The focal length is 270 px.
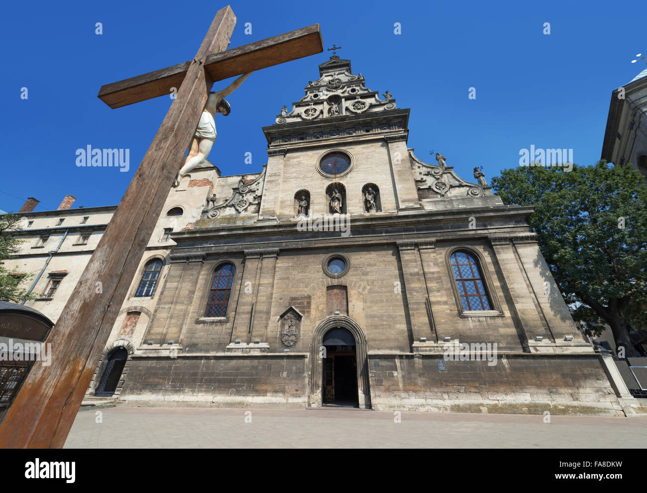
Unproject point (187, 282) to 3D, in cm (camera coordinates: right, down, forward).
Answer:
(-730, 194, 1464)

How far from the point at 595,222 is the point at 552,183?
13.7 ft

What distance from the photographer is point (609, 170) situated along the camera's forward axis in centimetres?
1534

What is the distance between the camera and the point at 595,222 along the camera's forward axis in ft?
46.7

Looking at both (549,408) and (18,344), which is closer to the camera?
(18,344)

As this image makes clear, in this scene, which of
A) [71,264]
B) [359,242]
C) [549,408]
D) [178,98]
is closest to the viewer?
[178,98]

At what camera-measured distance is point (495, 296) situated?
39.9ft

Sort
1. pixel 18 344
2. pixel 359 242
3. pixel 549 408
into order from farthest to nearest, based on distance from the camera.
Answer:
pixel 359 242
pixel 549 408
pixel 18 344

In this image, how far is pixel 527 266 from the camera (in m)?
12.3

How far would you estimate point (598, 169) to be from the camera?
615 inches

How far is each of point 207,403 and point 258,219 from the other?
9.33 metres

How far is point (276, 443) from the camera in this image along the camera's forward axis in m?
4.98

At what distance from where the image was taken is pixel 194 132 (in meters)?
2.67

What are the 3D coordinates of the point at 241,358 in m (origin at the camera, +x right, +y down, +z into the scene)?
(-3.62, 4.95, 12.08)

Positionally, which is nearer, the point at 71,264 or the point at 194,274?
the point at 194,274

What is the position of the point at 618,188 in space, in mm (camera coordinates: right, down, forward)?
(15628, -3046, 14461)

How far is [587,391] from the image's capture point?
9.82m

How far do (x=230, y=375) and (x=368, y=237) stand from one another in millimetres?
9120

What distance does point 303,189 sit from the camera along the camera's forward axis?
1692cm

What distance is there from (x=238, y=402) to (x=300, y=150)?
14.9m

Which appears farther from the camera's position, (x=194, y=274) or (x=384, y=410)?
(x=194, y=274)

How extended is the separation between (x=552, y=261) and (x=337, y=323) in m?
12.4

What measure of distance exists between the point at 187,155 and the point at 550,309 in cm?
1422
